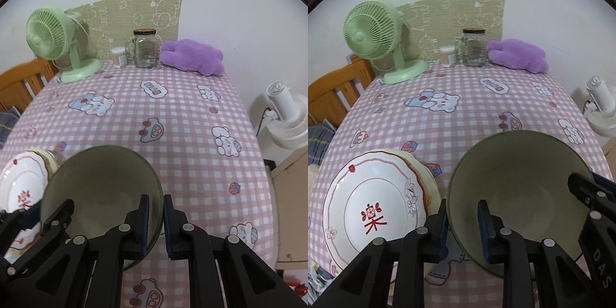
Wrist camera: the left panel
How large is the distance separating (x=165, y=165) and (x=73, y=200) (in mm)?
156

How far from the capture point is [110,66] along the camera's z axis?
45.7cm

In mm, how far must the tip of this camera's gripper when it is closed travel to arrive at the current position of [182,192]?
107

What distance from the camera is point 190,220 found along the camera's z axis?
199 millimetres

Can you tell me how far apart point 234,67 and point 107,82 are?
0.504 metres

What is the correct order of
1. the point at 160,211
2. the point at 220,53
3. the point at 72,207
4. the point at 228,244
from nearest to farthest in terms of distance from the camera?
the point at 228,244 → the point at 160,211 → the point at 72,207 → the point at 220,53

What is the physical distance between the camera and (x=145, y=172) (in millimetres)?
134

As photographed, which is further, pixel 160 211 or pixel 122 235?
pixel 160 211

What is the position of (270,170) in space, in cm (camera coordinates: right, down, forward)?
(109.4, 13.5, 103.8)

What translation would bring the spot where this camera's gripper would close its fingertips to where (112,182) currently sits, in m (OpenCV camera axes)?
(-0.049, -0.012, 0.034)

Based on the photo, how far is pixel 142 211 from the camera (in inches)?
3.73

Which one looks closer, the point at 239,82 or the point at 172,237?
the point at 172,237

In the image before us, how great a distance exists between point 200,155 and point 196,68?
0.341 meters

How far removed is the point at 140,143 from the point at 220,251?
0.231 meters

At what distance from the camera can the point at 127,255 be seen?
6.3cm

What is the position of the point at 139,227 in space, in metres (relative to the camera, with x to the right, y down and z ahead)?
(-0.009, 0.044, 0.079)

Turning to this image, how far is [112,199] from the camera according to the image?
0.161 metres

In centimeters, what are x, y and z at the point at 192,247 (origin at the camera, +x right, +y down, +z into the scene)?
(2.0, 4.8, 6.2)

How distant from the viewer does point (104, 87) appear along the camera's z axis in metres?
0.376

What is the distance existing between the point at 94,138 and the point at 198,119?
0.734 feet

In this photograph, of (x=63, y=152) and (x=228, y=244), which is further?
(x=63, y=152)

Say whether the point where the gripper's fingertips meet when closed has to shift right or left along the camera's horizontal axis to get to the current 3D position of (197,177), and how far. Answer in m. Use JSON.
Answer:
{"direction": "right", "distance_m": 0.072}

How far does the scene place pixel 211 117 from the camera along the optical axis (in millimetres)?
317

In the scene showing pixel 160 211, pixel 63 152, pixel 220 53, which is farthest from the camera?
pixel 220 53

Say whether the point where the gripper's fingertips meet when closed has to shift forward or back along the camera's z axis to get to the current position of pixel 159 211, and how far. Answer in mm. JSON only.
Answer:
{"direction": "back", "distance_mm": 20}

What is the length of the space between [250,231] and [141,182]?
0.210 m

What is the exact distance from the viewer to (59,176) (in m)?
0.137
